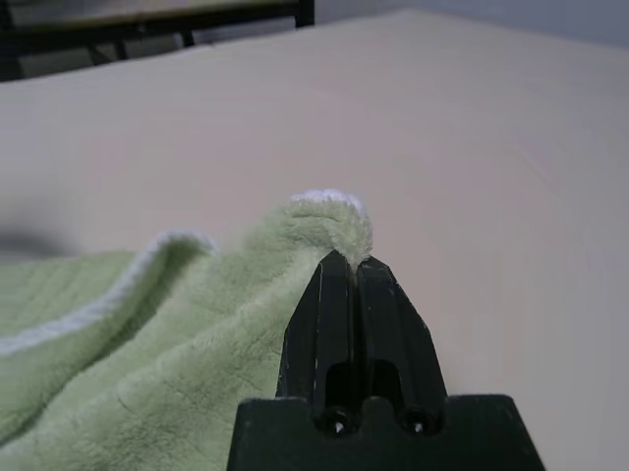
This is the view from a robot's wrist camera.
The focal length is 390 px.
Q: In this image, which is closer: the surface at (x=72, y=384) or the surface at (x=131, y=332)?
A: the surface at (x=72, y=384)
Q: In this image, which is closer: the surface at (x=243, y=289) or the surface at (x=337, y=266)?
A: the surface at (x=337, y=266)
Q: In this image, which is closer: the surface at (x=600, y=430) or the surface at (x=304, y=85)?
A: the surface at (x=600, y=430)
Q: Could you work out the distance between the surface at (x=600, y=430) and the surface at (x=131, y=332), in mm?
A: 196 millimetres
